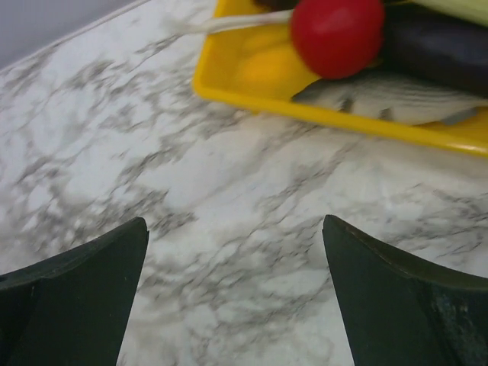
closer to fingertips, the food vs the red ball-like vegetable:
The red ball-like vegetable.
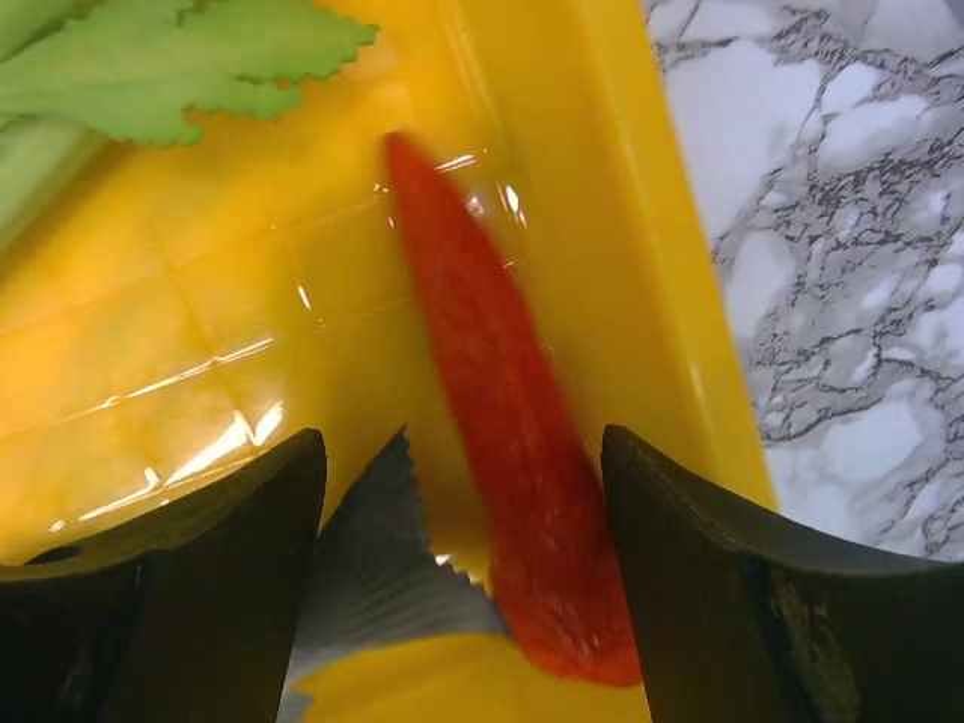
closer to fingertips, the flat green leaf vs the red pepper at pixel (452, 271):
The red pepper.
